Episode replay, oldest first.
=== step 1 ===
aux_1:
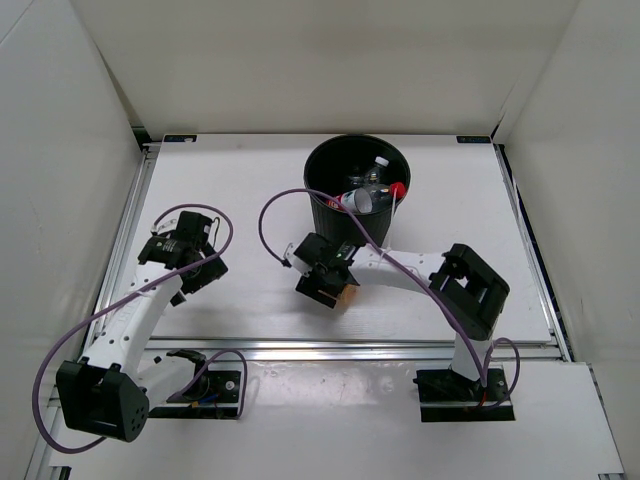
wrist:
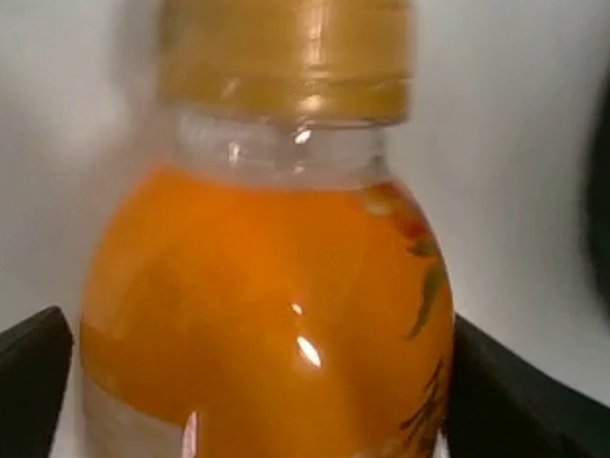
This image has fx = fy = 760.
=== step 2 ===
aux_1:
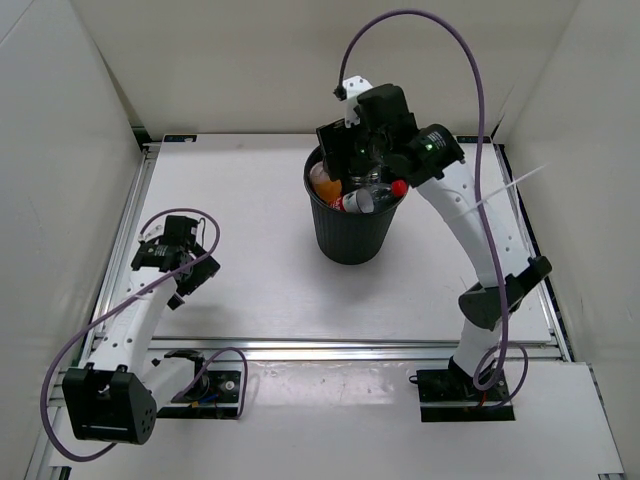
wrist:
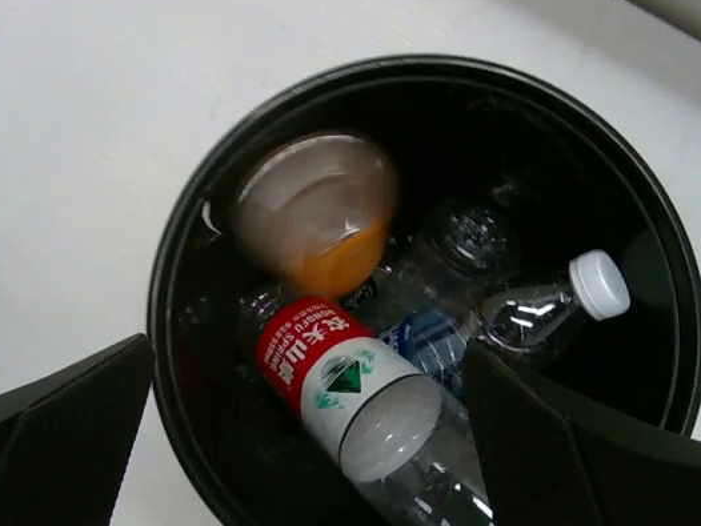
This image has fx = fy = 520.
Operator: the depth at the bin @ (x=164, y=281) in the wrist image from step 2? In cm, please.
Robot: about 22.5cm
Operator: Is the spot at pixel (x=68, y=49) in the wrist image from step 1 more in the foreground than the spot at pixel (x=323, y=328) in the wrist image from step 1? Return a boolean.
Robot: false
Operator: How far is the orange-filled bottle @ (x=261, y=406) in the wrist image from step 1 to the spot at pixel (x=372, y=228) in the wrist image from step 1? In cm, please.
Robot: about 2.9cm
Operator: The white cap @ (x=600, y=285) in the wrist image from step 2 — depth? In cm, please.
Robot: about 24.6cm
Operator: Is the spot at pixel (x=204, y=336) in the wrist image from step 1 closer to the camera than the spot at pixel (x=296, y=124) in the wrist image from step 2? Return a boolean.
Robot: true
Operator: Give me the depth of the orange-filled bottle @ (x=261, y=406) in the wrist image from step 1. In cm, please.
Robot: about 9.8cm
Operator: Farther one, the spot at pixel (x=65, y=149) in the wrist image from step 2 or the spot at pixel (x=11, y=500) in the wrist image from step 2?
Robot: the spot at pixel (x=65, y=149) in the wrist image from step 2
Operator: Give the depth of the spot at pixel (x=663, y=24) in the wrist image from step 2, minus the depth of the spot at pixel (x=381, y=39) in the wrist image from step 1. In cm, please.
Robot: 41.0cm
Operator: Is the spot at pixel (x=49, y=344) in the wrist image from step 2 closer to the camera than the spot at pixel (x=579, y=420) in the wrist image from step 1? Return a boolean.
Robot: false
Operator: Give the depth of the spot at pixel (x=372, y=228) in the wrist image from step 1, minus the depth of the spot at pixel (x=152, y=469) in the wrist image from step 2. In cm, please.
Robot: -35.8cm
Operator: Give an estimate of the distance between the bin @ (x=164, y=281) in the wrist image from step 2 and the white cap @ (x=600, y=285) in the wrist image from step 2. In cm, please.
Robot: about 19.8cm
